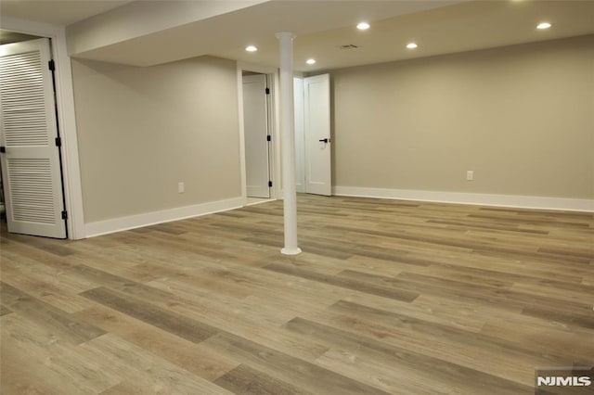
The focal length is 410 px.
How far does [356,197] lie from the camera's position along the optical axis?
7113 mm

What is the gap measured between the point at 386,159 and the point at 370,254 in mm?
3518

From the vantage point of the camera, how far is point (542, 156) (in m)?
5.57

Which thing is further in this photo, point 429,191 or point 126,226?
point 429,191

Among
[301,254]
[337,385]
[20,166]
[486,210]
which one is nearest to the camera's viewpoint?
[337,385]

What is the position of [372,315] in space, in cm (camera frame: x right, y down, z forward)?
(43, 68, 237)

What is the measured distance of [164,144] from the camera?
17.2 ft

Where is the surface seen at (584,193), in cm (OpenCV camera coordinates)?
(372, -5, 535)

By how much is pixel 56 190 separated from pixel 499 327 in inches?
169

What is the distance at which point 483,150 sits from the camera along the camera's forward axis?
5.97 m

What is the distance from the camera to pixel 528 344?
78.7 inches

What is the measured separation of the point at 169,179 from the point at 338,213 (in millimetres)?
2266

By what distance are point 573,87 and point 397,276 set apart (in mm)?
4104

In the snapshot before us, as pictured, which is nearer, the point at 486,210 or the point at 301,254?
the point at 301,254

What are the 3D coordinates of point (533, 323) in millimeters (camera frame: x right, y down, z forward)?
(1274, 678, 2227)

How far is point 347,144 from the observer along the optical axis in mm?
7219

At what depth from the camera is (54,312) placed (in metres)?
2.51

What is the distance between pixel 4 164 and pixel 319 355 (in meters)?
4.51

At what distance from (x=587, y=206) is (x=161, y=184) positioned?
18.0ft

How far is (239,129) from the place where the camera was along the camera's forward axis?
6.18m

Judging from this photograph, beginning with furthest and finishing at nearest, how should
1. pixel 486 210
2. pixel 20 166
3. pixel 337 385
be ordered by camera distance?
pixel 486 210, pixel 20 166, pixel 337 385

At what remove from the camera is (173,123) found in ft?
17.5

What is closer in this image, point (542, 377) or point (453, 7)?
point (542, 377)
